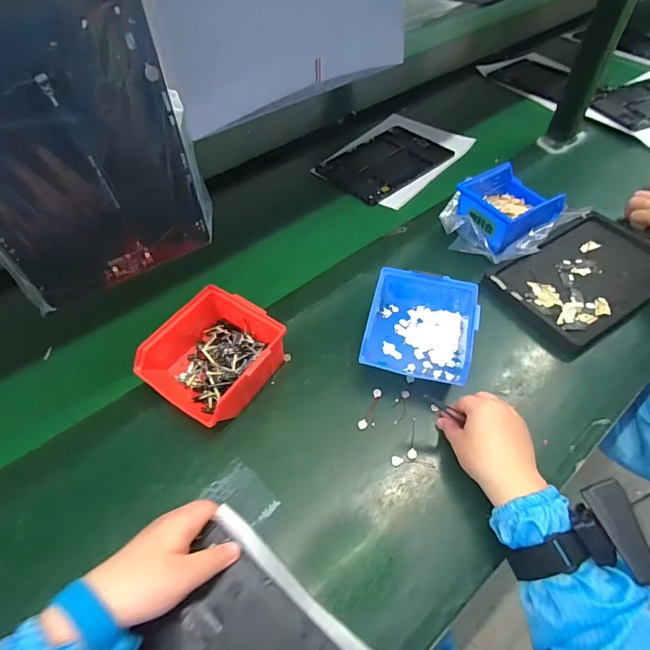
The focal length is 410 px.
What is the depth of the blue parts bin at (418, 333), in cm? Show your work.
Endpoints: (368, 314), (475, 337)
Physical size: about 13.4 cm
Size in the image = sqrt((475 - 368)^2 + (337 - 314)^2) = 109 px
Depth = focal length * physical size / size in the image = 410 * 13.4 / 109 = 50.4 cm
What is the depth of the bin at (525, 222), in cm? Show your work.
Endpoints: (487, 245), (565, 196)
Physical size: about 14.3 cm
Size in the image = sqrt((565 - 487)^2 + (245 - 196)^2) = 92 px
Depth = focal length * physical size / size in the image = 410 * 14.3 / 92 = 63.7 cm
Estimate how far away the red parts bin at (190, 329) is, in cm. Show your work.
Endpoints: (252, 303), (171, 404)
Physical size: about 15.4 cm
Size in the image = sqrt((252 - 171)^2 + (404 - 303)^2) = 129 px
Depth = focal length * physical size / size in the image = 410 * 15.4 / 129 = 48.9 cm
